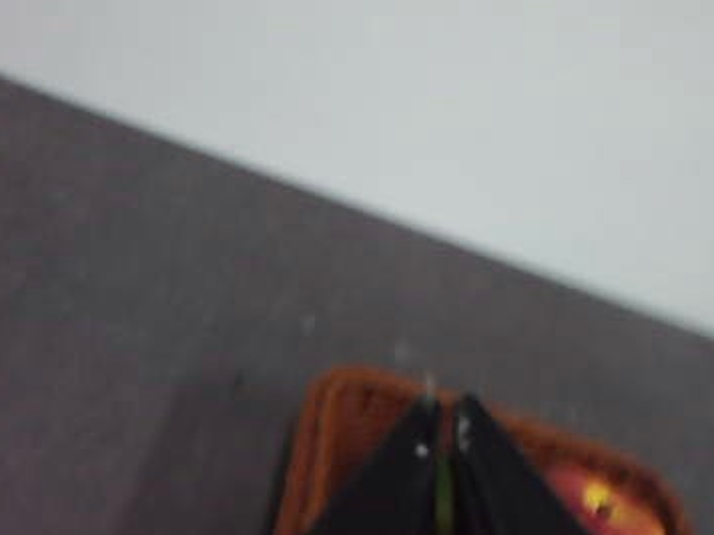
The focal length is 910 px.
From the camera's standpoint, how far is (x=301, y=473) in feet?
1.28

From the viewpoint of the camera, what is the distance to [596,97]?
2.349ft

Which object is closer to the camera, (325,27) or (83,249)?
(83,249)

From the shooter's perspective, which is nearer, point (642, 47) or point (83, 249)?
point (83, 249)

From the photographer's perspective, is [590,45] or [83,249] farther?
[590,45]

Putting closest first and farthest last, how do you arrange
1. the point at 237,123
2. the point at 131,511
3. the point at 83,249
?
the point at 131,511
the point at 83,249
the point at 237,123

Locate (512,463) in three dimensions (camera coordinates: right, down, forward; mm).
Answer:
(18, 23, 105)

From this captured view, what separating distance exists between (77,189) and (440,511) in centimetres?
58.2

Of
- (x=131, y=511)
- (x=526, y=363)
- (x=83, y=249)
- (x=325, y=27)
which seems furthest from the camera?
(x=325, y=27)

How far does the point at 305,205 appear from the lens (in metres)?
0.76

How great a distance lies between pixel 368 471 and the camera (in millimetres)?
105

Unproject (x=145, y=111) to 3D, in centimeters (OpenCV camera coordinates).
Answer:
(-17.1, -12.8, 75.8)

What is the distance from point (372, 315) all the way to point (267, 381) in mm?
125

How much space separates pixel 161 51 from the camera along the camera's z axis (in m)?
0.73

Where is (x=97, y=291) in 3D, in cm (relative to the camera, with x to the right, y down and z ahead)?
(-15.1, 1.3, 55.9)

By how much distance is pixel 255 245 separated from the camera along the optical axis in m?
0.67

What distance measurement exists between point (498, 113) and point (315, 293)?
221 millimetres

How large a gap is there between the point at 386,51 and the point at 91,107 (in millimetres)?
246

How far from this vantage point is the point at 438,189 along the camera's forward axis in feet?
2.52

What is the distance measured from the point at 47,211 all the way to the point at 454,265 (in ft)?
1.04

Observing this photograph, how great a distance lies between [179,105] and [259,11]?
10.6 centimetres

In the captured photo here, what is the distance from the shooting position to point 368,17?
0.70 meters

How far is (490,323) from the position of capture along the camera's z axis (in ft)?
2.27
